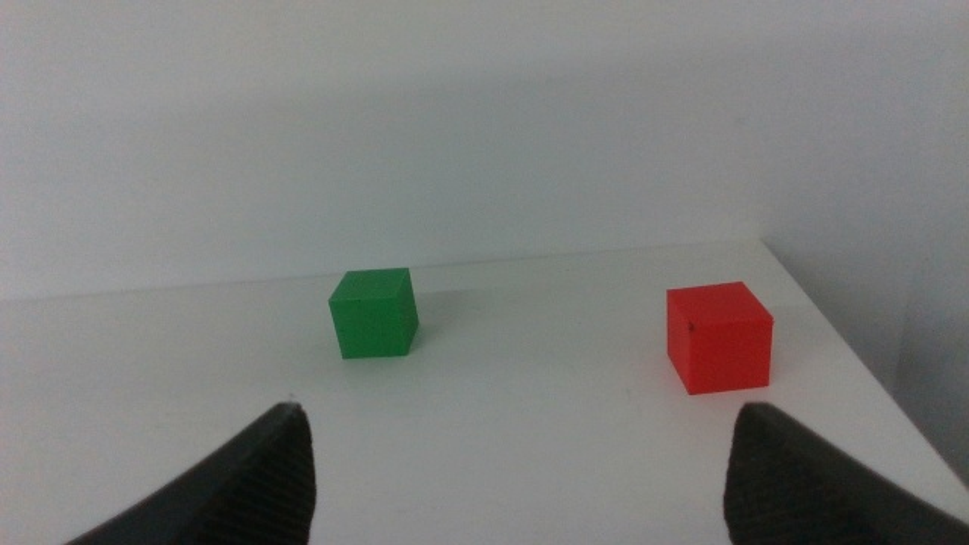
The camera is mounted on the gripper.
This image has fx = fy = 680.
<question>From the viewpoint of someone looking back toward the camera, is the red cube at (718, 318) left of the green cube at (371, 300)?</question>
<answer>Yes.</answer>
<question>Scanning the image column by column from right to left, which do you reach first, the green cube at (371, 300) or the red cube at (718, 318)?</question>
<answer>The red cube.</answer>
